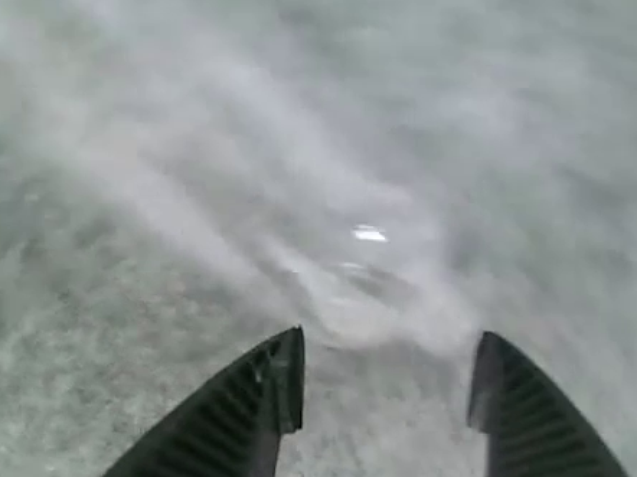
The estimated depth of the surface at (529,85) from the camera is 6.1 inches.
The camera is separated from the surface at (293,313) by 6.8 inches.
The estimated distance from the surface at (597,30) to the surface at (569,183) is 1.5 inches.
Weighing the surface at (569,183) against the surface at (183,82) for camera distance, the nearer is the surface at (183,82).
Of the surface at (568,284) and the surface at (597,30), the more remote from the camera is the surface at (568,284).
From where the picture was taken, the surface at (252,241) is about 6.4 inches away.
